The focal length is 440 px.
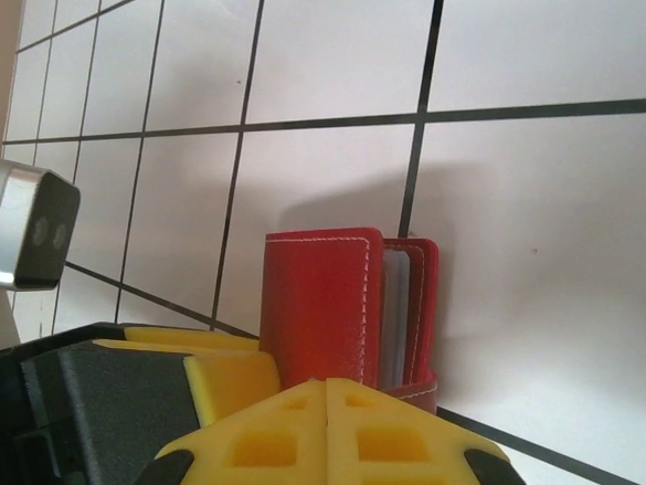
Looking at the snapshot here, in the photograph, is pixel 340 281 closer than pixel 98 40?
Yes

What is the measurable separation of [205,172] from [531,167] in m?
0.164

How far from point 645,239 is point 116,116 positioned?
316mm

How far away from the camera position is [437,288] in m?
0.149

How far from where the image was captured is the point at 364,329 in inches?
4.99

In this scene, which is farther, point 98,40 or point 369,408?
point 98,40

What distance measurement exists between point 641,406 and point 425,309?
0.200 ft

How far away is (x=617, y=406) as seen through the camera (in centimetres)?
11.5

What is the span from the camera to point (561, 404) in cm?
12.3

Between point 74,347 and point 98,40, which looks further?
point 98,40

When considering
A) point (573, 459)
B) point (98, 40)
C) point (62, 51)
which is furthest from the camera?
point (62, 51)

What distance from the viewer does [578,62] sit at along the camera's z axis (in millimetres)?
128

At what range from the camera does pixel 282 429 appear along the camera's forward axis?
70mm

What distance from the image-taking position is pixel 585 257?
12.3 cm

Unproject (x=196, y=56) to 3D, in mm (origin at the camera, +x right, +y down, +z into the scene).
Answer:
(-74, -108, 252)

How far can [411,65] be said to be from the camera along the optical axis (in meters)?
0.163

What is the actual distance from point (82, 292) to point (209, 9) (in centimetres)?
21.7

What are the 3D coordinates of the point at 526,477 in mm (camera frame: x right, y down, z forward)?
(59, 68, 126)

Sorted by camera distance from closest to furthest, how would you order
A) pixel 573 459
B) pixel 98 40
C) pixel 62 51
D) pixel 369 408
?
pixel 369 408 < pixel 573 459 < pixel 98 40 < pixel 62 51

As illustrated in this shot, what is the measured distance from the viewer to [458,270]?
0.145 m

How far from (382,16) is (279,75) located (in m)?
0.057

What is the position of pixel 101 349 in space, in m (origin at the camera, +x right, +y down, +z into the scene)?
(-0.066, 0.032, 0.128)

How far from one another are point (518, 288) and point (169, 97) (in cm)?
22.8
